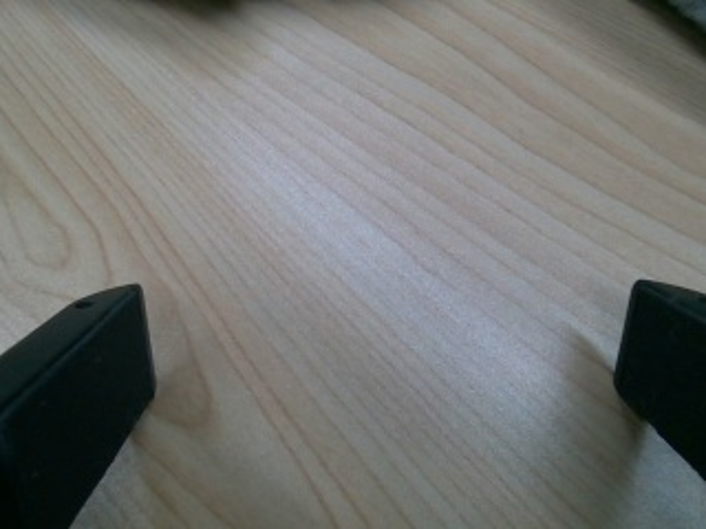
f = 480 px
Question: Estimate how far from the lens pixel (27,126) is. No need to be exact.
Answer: 13 cm

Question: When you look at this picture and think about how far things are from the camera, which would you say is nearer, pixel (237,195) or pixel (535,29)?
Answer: Pixel (237,195)

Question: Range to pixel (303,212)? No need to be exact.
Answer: 12 cm

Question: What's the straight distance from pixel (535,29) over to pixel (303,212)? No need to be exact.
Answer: 10 cm

